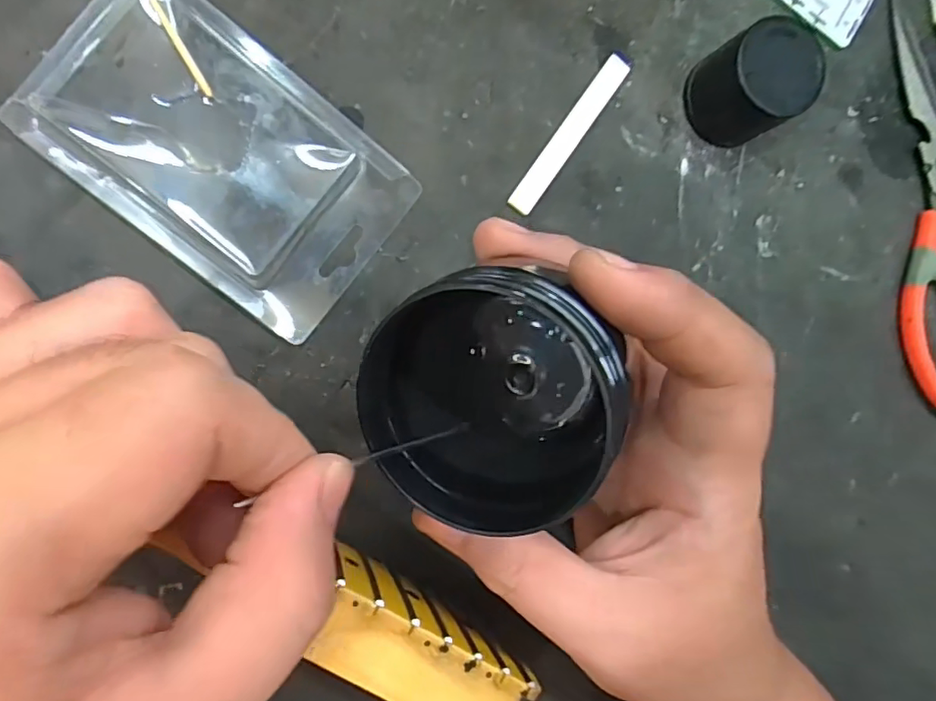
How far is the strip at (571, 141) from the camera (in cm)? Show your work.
Edge pixels: (623, 58), (516, 210)
True size ≈ 8.0 cm
Apparent size = √((623 − 516)² + (210 − 58)²) = 186 px
Focal length ≈ 580 px
Depth = focal length × true size ÷ apparent size = 580 × 8.0 ÷ 186 = 24.9 cm
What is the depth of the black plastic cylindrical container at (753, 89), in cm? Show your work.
Edge pixels: (690, 125), (818, 40)
True size ≈ 6.6 cm
Apparent size = √((818 − 690)² + (125 − 40)²) = 154 px
Depth = focal length × true size ÷ apparent size = 580 × 6.6 ÷ 154 = 24.9 cm
